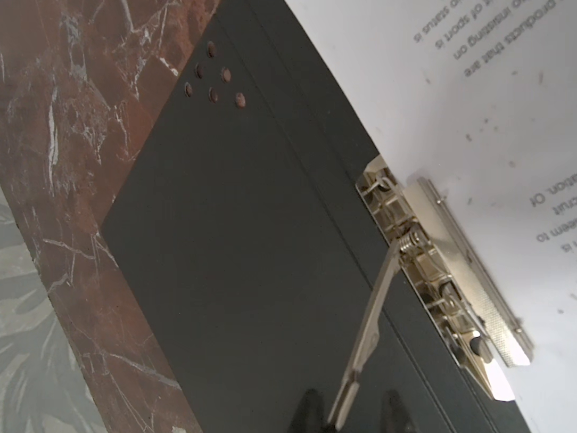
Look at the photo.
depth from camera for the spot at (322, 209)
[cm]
16.7 centimeters
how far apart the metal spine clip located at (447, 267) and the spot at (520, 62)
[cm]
6.8 centimeters
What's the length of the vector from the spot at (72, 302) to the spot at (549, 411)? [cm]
49.3 centimeters
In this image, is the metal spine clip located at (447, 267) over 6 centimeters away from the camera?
yes
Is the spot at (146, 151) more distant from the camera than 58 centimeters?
no
